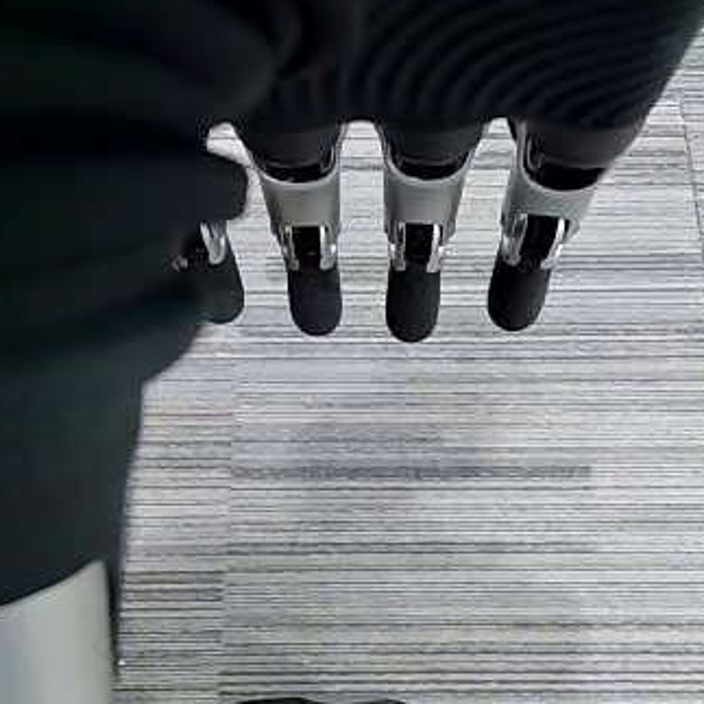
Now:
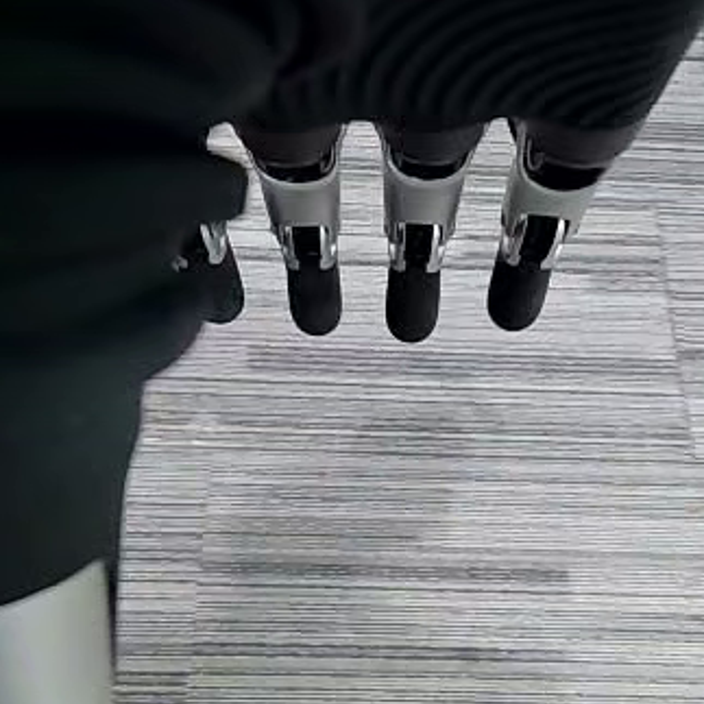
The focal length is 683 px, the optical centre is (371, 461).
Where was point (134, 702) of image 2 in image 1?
[175, 599]
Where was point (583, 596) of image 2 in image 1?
[606, 490]
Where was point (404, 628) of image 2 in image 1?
[430, 525]
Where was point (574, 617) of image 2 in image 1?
[598, 511]
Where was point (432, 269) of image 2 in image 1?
on the gripper
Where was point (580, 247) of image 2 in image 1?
hidden
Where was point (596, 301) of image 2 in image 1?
[618, 197]
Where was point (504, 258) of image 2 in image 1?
on the gripper
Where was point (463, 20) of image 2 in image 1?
on the gripper
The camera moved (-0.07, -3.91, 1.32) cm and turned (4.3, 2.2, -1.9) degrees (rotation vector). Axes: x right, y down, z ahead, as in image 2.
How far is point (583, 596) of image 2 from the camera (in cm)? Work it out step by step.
Same point in image 1: (606, 490)
Lens distortion: small
With the camera's turn undone = (606, 490) rotated by (-4.3, -2.2, 1.9) degrees = (577, 548)
Shift in y = 548 - 596 = -48 px
Pixels from centre = 548 - 461 = 87 px
Depth = (focal length * move down - pixels from centre * move ahead) / shift = (683 * (-3.91) - 87 * 1.32) / (-48) = (-2670.53 - 114.84) / (-48) = -2785.37 / (-48) = 58.0 cm
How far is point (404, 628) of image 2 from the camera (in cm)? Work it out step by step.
Same point in image 1: (430, 525)
Lens distortion: small
With the camera's turn undone = (430, 525) rotated by (-4.3, -2.2, 1.9) degrees = (401, 578)
Shift in y = 578 - 628 = -50 px
Pixels from centre = 578 - 461 = 117 px
Depth = (focal length * move down - pixels from centre * move ahead) / shift = (683 * (-3.91) - 117 * 1.32) / (-50) = (-2670.53 - 154.44) / (-50) = -2824.97 / (-50) = 56.5 cm
